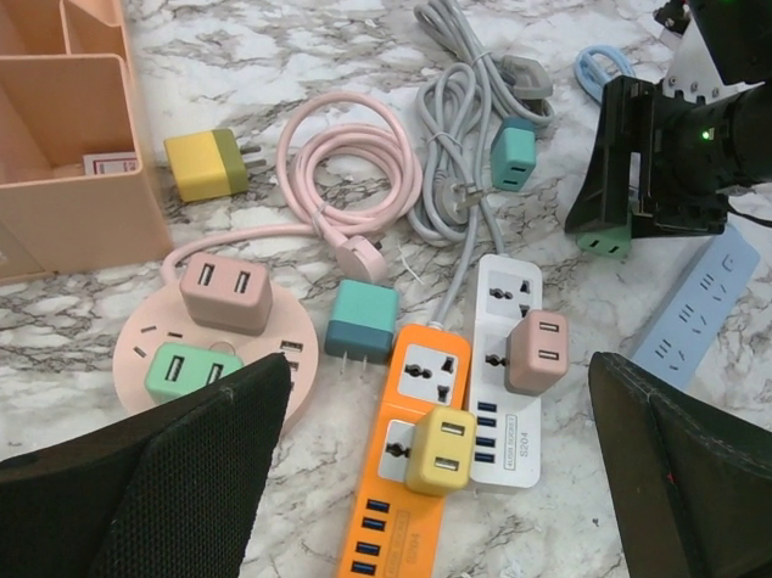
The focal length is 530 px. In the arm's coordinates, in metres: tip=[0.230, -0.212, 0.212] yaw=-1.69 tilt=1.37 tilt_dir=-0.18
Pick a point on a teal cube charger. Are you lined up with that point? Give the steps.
Teal cube charger: pixel (512, 152)
Where the gripper would land if lowered straight down: (363, 468)
Offset right in the image: about 0.094 m
Offset up in the image: about 0.243 m
Image right, in the arm's axes = (cos(yaw), sin(yaw)) = (cos(-1.69), sin(-1.69)) = (-0.119, -0.993)
Image up, in the arm's axes = (-sin(yaw), cos(yaw)) = (0.993, -0.119)
Move = offset right * image right + offset up * image up = 0.094 * (-0.119, -0.993) + 0.243 * (0.993, -0.119) = (0.230, -0.122) m
Target = tip + move = (0.230, -0.212) + (0.230, -0.122) = (0.460, -0.334) m
Length of the move = sqrt(0.230^2 + (-0.122)^2) = 0.260 m
Lined up (within 0.02 m)? 0.260 >= 0.02, so no
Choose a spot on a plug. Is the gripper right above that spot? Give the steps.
Plug: pixel (225, 285)
Where the gripper would land if lowered straight down: (363, 468)
Offset right in the image: about -0.083 m
Offset up in the image: about 0.080 m
Image right, in the arm's axes = (cos(yaw), sin(yaw)) = (cos(-1.69), sin(-1.69)) = (-0.119, -0.993)
Image up, in the arm's axes = (-sin(yaw), cos(yaw)) = (0.993, -0.119)
Move = offset right * image right + offset up * image up = -0.083 * (-0.119, -0.993) + 0.080 * (0.993, -0.119) = (0.089, 0.073) m
Target = tip + move = (0.230, -0.212) + (0.089, 0.073) = (0.319, -0.139) m
Length of the move = sqrt(0.089^2 + 0.073^2) = 0.115 m
Lined up (within 0.02 m)? 0.115 >= 0.02, so no
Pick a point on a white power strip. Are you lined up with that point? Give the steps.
White power strip: pixel (504, 295)
Where the gripper would land if lowered straight down: (363, 468)
Offset right in the image: about 0.087 m
Offset up in the image: about 0.121 m
Image right, in the arm's axes = (cos(yaw), sin(yaw)) = (cos(-1.69), sin(-1.69)) = (-0.119, -0.993)
Image up, in the arm's axes = (-sin(yaw), cos(yaw)) = (0.993, -0.119)
Move = offset right * image right + offset up * image up = 0.087 * (-0.119, -0.993) + 0.121 * (0.993, -0.119) = (0.110, -0.101) m
Target = tip + move = (0.230, -0.212) + (0.110, -0.101) = (0.340, -0.313) m
Length of the move = sqrt(0.110^2 + (-0.101)^2) = 0.149 m
Lined up (within 0.02 m)? 0.149 >= 0.02, so no
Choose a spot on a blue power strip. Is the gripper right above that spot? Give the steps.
Blue power strip: pixel (698, 304)
Where the gripper would land if lowered straight down: (363, 468)
Offset right in the image: about 0.253 m
Offset up in the image: about 0.137 m
Image right, in the arm's axes = (cos(yaw), sin(yaw)) = (cos(-1.69), sin(-1.69)) = (-0.119, -0.993)
Image up, in the arm's axes = (-sin(yaw), cos(yaw)) = (0.993, -0.119)
Move = offset right * image right + offset up * image up = 0.253 * (-0.119, -0.993) + 0.137 * (0.993, -0.119) = (0.106, -0.268) m
Target = tip + move = (0.230, -0.212) + (0.106, -0.268) = (0.336, -0.480) m
Length of the move = sqrt(0.106^2 + (-0.268)^2) = 0.288 m
Lined up (within 0.02 m)? 0.288 >= 0.02, so no
